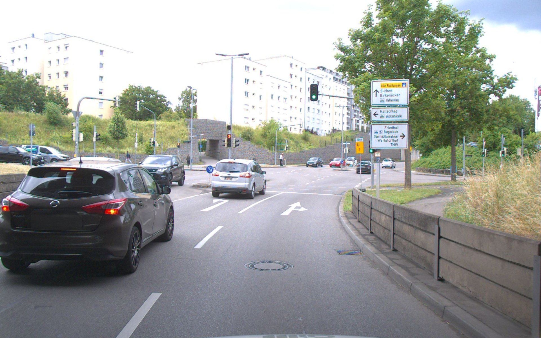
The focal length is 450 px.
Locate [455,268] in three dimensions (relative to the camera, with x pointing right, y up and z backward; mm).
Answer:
(2200, -1185, -5539)

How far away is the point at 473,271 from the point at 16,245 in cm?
535

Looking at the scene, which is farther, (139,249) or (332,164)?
(332,164)

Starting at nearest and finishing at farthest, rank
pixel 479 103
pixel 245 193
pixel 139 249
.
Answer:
pixel 139 249 < pixel 245 193 < pixel 479 103

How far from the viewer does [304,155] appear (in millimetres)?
78932

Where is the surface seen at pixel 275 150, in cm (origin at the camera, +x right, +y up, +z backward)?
(16, 244, -7433)

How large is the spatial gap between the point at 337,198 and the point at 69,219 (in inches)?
666

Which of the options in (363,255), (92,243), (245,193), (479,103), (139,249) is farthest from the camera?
(479,103)

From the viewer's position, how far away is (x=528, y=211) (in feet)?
29.8

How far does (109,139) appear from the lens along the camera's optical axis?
63277 millimetres

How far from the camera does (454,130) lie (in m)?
34.6

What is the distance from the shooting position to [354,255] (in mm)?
8351

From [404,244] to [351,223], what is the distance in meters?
4.26

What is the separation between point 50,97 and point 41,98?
4564mm

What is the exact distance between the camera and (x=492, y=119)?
108 ft

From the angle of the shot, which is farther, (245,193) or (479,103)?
(479,103)

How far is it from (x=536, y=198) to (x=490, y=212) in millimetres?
999

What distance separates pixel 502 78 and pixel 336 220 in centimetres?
2736

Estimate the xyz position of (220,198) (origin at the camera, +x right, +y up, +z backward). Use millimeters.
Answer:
(-2298, -1306, -19285)

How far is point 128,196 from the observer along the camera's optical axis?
21.2 feet

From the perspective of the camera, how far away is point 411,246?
23.5 ft

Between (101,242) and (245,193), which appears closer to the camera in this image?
(101,242)

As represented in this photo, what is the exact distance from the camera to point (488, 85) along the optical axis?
115 feet
